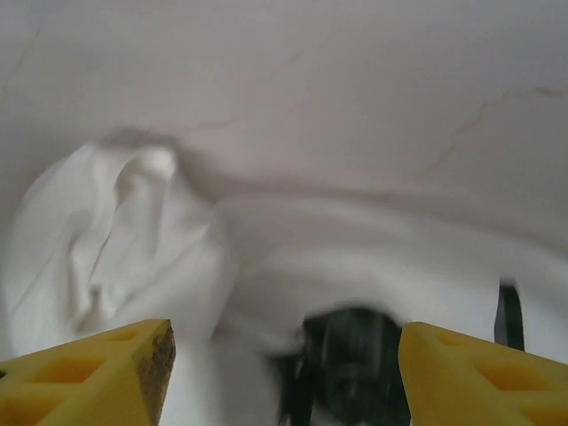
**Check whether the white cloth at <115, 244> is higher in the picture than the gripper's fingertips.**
yes

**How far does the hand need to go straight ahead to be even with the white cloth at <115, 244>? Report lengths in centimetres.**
12.3 cm

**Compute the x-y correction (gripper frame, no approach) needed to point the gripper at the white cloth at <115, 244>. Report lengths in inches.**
left 4.4 in / down 1.9 in

